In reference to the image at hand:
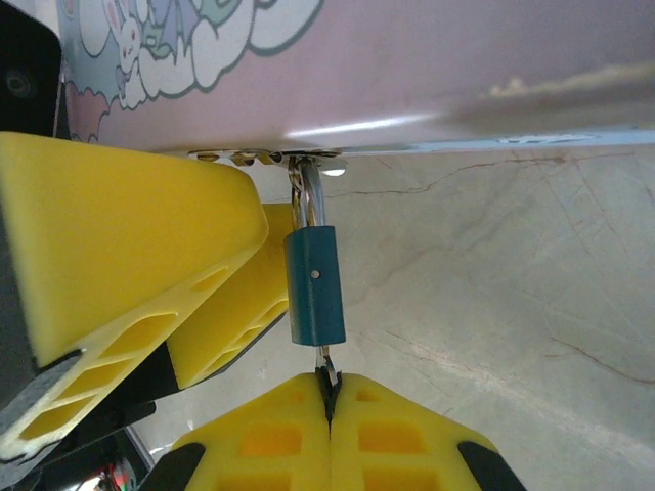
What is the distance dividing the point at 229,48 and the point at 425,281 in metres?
0.089

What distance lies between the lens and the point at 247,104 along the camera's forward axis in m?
0.066

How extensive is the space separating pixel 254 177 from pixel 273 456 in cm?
14.5

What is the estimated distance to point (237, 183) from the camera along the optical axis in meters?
0.075

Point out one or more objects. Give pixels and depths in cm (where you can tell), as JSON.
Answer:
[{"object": "padlock", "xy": [314, 286], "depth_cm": 8.0}, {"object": "key", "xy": [325, 369], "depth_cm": 8.8}, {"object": "cartoon-printed box", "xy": [410, 61], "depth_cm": 4.5}, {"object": "hasp", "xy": [266, 158]}]

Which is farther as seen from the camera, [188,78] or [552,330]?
[552,330]

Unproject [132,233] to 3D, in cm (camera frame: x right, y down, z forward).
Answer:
(-3.0, -0.2, 6.2)

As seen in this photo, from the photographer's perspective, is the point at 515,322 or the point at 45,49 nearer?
the point at 515,322

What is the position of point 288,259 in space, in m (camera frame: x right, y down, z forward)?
(-0.007, 0.003, 0.084)

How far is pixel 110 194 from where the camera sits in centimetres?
6.2

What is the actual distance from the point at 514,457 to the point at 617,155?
3.27 inches

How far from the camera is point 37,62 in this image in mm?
127

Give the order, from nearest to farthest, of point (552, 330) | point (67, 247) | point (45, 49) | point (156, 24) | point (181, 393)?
1. point (67, 247)
2. point (156, 24)
3. point (552, 330)
4. point (45, 49)
5. point (181, 393)

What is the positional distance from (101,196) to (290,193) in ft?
0.367

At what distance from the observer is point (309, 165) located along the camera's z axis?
8.7 centimetres

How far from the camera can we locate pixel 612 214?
0.291 feet

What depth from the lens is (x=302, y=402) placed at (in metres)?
0.077

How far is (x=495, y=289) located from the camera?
0.361 feet
